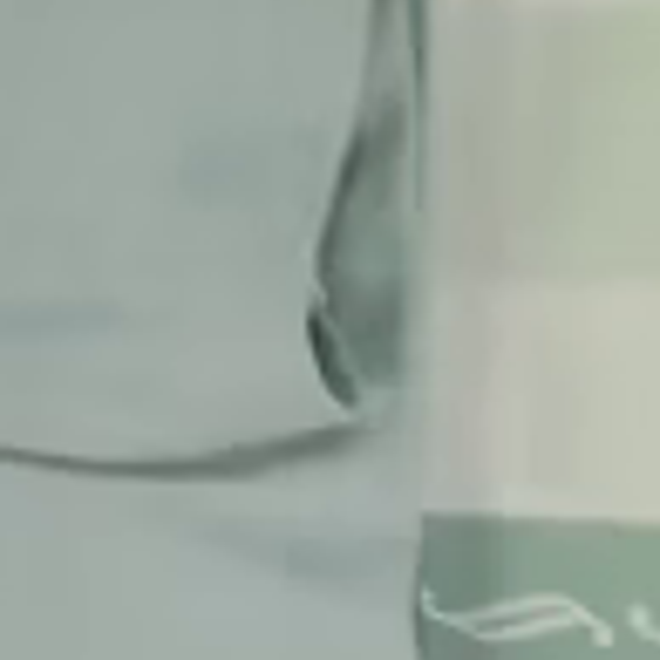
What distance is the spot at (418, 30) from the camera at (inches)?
10.1 inches
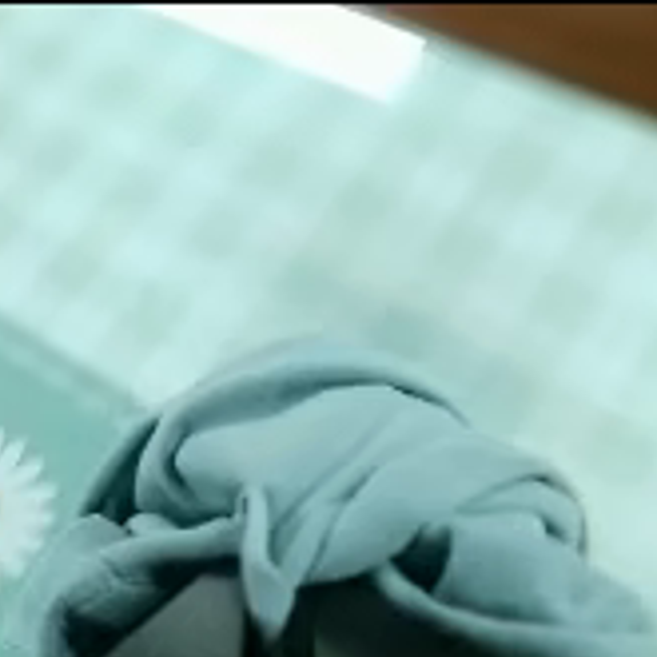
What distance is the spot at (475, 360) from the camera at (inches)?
23.8 inches
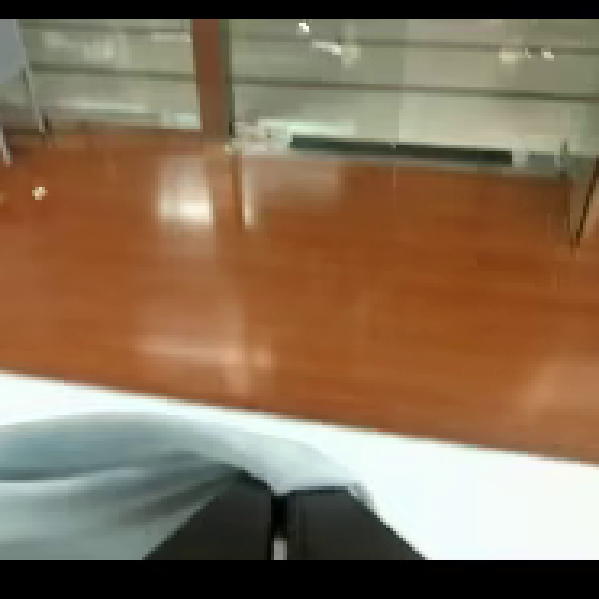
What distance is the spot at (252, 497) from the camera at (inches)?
6.3 inches
